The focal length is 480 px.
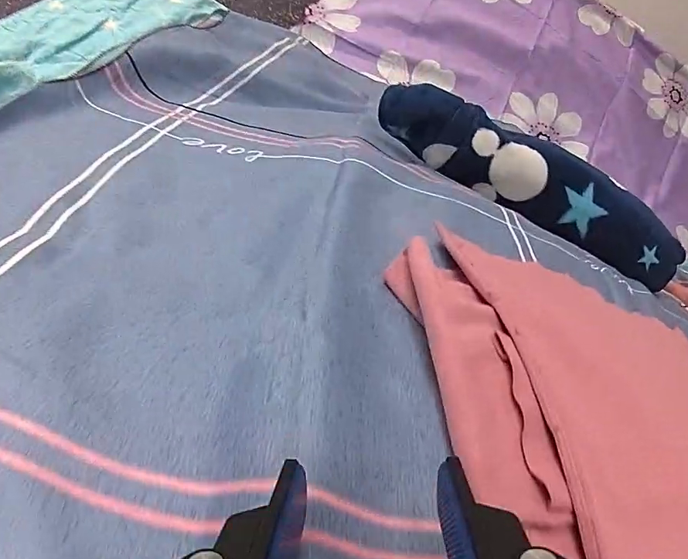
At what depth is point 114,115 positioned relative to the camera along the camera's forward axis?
33.2cm

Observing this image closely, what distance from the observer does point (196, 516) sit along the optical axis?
0.408 feet

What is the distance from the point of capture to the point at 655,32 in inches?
39.59

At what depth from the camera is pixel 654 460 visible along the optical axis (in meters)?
0.189

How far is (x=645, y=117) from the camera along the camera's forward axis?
100.8 centimetres

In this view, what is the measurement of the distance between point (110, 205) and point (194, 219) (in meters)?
0.050

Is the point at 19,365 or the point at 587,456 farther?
the point at 587,456

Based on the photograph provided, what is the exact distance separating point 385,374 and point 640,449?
0.136m

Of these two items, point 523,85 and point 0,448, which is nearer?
point 0,448

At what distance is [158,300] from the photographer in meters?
0.197

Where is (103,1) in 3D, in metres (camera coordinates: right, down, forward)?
(-0.276, -0.331, 0.431)

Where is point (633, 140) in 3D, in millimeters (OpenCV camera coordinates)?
(715, -381, 1014)

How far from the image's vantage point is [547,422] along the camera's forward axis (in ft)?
0.605

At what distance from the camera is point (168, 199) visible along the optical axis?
0.270m

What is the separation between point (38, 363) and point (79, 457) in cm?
4.2

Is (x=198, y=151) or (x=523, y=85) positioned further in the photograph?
(x=523, y=85)

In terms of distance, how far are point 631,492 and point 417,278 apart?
0.145 m

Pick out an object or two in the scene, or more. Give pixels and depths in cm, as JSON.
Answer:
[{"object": "blue striped bed", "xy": [88, 345], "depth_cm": 16.2}, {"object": "pink garment", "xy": [637, 422], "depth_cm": 20.9}]
